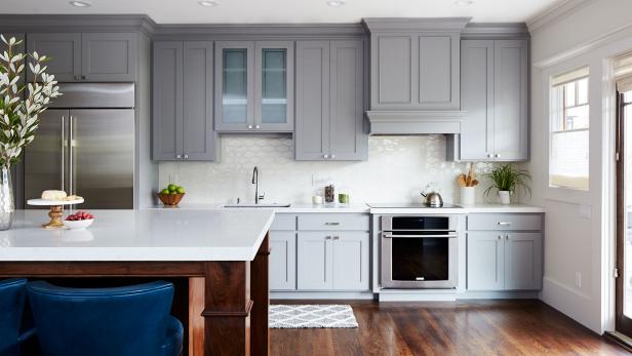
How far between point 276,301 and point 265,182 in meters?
1.26

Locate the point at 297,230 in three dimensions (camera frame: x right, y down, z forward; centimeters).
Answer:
(-18, 49, 457)

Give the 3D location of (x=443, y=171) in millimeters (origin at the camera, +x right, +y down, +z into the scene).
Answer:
(1336, -64, 5145)

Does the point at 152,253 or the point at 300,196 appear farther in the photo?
the point at 300,196

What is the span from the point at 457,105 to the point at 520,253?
4.95 ft

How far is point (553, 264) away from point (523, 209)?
1.78ft

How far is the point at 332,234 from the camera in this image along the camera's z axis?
456 cm

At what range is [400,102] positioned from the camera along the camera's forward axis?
4.67 metres

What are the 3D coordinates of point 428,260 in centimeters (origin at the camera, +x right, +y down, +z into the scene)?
(102, 75, 448)

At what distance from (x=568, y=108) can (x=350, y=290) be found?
2.50m

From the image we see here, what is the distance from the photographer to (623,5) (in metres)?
3.40

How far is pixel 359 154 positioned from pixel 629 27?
7.83ft

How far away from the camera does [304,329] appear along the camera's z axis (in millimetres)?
3803

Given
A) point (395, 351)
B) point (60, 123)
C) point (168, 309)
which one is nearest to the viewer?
point (168, 309)

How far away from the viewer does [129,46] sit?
4.52 metres

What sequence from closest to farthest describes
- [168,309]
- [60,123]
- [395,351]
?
1. [168,309]
2. [395,351]
3. [60,123]

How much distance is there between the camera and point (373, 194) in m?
5.16

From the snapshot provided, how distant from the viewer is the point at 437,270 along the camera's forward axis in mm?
4492

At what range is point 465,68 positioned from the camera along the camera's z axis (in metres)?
4.79

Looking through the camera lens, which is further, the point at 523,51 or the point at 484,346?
the point at 523,51

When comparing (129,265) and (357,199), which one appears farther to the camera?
(357,199)

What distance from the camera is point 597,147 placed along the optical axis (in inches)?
147

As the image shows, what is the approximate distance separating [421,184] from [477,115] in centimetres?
90
